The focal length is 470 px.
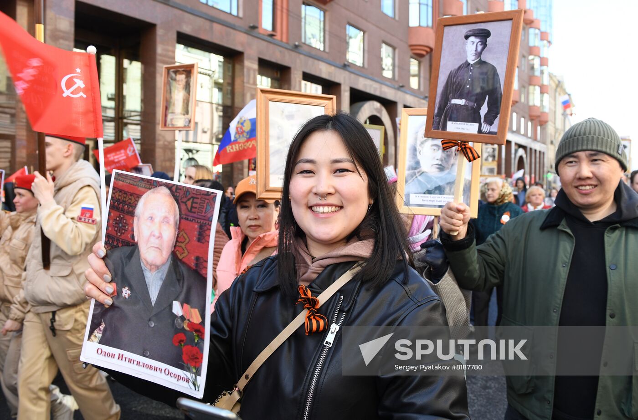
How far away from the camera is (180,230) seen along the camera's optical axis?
158 cm

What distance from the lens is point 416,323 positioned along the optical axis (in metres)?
1.31

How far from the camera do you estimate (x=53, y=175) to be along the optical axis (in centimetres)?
343

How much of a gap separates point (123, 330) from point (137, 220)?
14.8 inches

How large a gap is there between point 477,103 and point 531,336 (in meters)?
1.20

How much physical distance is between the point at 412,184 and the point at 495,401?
8.41ft

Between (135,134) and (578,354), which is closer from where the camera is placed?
(578,354)

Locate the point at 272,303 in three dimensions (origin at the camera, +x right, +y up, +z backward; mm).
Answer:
(-152, -304, -1519)

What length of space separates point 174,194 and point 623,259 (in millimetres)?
1996

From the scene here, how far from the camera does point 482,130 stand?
2172 mm

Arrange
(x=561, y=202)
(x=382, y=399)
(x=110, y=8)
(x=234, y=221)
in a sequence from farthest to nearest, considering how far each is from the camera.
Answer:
(x=110, y=8) > (x=234, y=221) > (x=561, y=202) > (x=382, y=399)

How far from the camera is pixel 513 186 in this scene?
15398 mm

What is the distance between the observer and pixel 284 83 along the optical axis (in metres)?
17.0

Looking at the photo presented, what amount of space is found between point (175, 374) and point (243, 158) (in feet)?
12.6

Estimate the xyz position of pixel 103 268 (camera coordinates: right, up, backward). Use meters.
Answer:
(-0.75, -0.20, -1.62)

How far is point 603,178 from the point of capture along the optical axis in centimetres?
223

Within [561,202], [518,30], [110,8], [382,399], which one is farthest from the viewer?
[110,8]

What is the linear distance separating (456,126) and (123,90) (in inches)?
522

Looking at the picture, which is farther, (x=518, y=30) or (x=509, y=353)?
(x=509, y=353)

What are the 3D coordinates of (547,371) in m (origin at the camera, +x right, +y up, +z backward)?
(1.09, -0.77, -2.22)

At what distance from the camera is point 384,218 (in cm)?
152

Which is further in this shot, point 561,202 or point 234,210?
point 234,210

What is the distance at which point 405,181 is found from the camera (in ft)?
10.6
